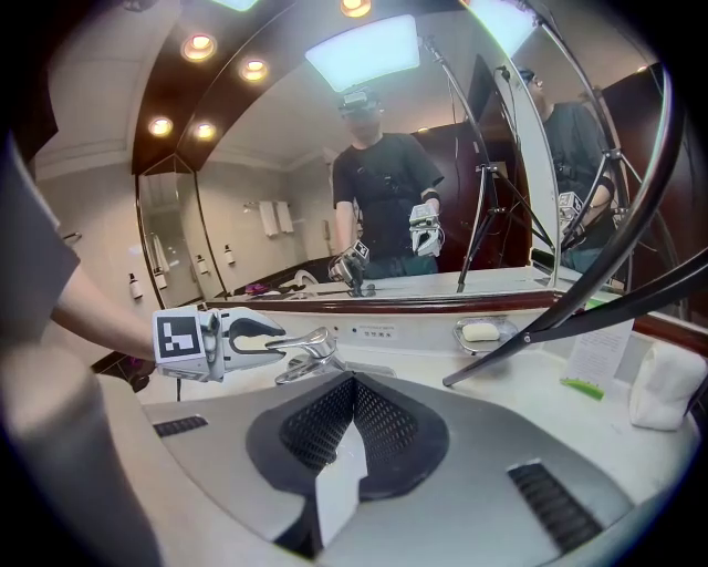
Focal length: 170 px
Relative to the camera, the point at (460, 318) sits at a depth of 0.28 m.
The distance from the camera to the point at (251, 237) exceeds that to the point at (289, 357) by 1.04 m.
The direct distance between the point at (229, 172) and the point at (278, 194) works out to 0.60 m.
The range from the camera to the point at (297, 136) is 1.33 m.
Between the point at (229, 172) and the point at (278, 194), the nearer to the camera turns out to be the point at (229, 172).
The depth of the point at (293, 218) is 1.92 m.
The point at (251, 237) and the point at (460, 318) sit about 1.79 m from each other.
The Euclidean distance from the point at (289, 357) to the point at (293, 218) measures 1.90 m.
